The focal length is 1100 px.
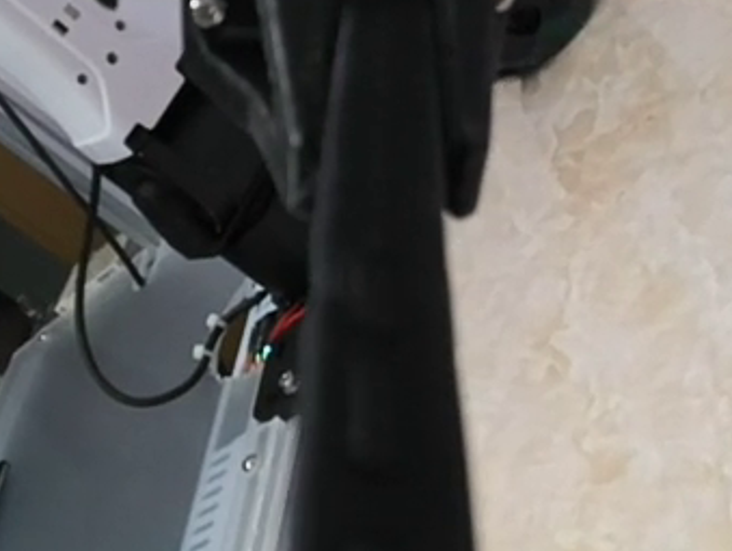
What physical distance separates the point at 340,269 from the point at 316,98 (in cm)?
5.4

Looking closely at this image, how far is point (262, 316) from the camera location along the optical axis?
0.677m

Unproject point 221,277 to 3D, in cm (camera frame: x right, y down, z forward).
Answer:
(-10.1, 0.2, 76.6)

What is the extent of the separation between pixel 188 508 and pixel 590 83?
1.035 ft

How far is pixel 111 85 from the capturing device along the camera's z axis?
52.9 cm

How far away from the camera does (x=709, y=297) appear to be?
39.8 centimetres

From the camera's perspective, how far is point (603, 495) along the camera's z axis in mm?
381

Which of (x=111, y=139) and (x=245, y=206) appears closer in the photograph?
(x=111, y=139)

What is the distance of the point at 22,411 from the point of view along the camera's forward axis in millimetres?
933

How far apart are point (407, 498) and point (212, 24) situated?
0.135 m

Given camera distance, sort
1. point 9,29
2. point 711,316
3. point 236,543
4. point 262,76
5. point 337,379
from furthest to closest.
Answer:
point 236,543
point 9,29
point 711,316
point 262,76
point 337,379

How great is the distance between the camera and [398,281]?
8.5 cm

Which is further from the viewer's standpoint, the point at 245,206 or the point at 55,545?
the point at 55,545

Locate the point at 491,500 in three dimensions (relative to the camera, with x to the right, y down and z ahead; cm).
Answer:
(4.8, 8.7, 42.5)

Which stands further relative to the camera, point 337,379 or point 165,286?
point 165,286

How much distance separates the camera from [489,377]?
474 millimetres

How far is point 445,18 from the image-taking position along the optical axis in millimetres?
137

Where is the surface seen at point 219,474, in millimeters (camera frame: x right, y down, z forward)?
(-80, 109, 597)

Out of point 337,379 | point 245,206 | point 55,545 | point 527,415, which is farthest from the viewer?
point 55,545

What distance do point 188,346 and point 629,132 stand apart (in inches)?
14.09

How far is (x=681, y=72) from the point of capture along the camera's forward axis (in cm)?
49.4

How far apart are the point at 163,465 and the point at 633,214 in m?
0.338

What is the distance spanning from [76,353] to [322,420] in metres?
0.878
